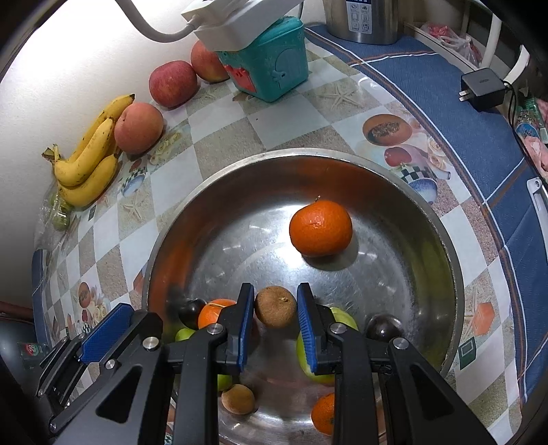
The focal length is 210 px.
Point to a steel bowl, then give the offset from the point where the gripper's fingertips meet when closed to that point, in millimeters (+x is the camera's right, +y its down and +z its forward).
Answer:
(445, 236), offset (108, -36, -30)

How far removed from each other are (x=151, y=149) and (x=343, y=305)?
0.28 m

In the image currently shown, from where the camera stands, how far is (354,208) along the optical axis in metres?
0.14

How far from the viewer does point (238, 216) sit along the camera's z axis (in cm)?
16.7

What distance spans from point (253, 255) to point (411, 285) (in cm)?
12.3

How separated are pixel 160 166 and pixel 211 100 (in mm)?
110

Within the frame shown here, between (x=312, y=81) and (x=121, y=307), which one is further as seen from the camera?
(x=312, y=81)

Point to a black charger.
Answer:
(483, 89)

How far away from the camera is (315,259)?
15.0cm

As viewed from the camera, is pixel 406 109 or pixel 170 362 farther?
pixel 406 109

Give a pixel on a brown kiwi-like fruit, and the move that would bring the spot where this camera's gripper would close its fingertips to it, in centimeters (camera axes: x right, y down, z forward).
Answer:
(275, 306), offset (0.0, 0.3, -1.9)

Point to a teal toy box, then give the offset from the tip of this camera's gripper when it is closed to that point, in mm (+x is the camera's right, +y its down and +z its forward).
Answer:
(271, 65), offset (-3, -197, 22)

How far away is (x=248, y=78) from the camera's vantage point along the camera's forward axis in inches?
6.72

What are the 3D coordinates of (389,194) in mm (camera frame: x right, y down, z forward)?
(77, -27, 121)

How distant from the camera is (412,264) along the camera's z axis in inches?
4.85

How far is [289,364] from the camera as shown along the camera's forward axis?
0.447 feet

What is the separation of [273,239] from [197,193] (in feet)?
0.22

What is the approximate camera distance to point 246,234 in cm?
16.7

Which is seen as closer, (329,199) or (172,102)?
(329,199)

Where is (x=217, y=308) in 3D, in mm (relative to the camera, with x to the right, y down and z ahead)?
(-37, 49, 129)

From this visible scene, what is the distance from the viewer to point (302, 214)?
126mm
